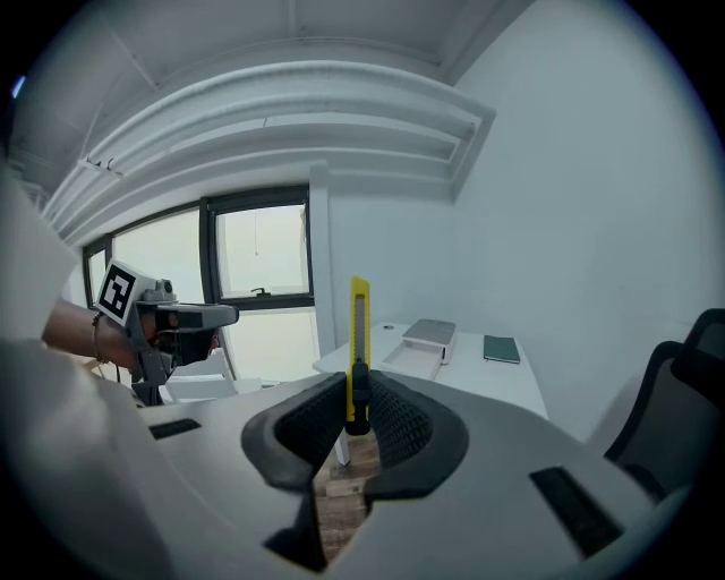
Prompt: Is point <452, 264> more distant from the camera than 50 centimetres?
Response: yes

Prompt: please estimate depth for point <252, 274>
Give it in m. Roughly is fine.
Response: 1.23 metres

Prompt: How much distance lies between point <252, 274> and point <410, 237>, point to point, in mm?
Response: 1241 millimetres

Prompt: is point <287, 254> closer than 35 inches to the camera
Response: no

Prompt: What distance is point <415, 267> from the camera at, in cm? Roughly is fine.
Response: 113 centimetres

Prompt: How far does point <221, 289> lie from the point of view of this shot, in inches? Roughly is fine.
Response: 47 inches

